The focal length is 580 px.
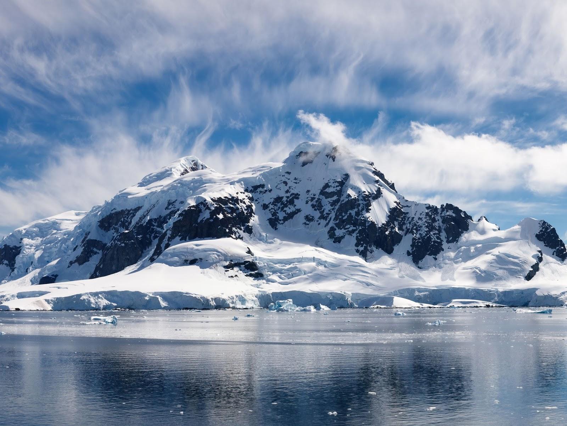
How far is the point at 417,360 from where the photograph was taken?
4344 centimetres

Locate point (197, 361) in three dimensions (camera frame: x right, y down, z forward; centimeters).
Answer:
(-636, 1095, 4319)

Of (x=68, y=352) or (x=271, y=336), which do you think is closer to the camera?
(x=68, y=352)

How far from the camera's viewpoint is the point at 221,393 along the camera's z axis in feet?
100

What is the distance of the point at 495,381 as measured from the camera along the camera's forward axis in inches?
1337

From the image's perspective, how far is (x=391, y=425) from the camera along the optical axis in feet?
78.3

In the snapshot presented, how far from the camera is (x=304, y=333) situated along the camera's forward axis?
7069 cm

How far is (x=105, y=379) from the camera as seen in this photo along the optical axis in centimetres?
3500

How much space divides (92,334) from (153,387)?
1558 inches

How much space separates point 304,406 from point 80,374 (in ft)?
55.9

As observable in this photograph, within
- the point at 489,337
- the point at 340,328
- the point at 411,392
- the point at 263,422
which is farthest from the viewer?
the point at 340,328

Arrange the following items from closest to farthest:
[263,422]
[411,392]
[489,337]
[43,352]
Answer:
[263,422]
[411,392]
[43,352]
[489,337]

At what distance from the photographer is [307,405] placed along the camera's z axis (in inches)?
1085

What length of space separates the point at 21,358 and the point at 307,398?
88.0 feet

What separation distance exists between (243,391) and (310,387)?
371 cm

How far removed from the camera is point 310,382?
3372 centimetres

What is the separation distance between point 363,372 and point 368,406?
386 inches

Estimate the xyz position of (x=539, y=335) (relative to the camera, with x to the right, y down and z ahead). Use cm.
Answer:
(2856, 1364, 6500)

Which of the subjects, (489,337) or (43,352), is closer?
(43,352)

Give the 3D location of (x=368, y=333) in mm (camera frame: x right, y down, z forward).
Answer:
(10116, 14280, 69250)

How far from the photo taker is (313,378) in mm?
35094

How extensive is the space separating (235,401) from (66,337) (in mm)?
43018
